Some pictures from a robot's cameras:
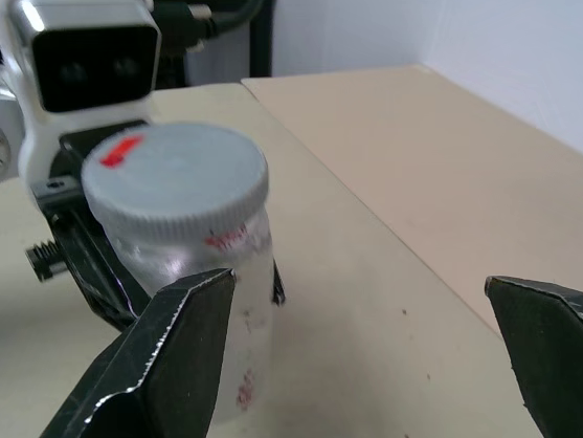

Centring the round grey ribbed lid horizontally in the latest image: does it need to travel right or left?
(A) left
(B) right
B
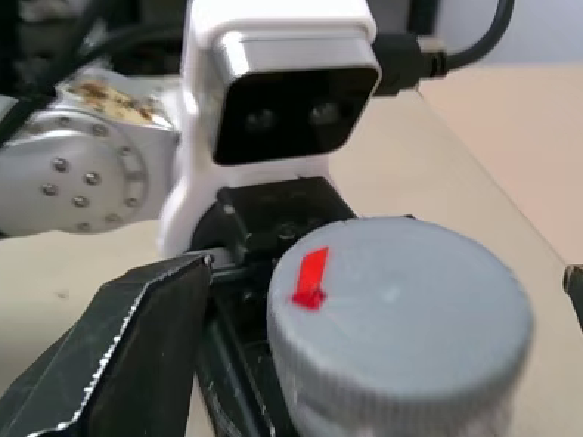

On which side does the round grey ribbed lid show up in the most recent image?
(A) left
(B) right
B
